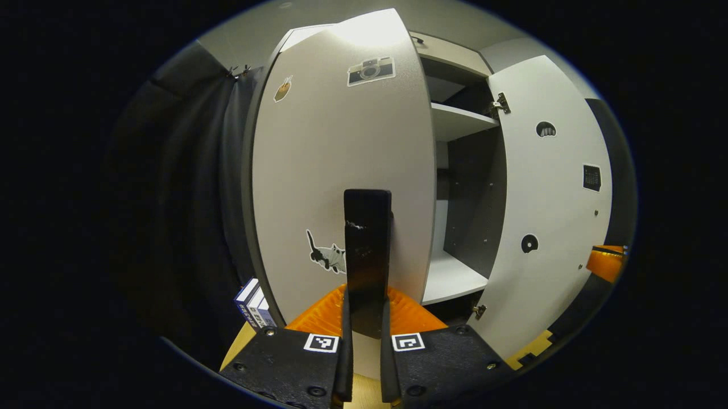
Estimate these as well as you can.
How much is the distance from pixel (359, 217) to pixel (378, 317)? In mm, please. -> 83
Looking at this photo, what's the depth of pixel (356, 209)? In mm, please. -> 101
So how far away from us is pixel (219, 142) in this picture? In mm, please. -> 215
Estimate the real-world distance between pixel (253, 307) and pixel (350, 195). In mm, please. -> 167
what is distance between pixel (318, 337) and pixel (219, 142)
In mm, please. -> 330
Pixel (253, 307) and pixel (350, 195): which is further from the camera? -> pixel (253, 307)
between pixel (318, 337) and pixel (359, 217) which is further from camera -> pixel (359, 217)
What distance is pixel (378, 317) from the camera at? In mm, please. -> 107
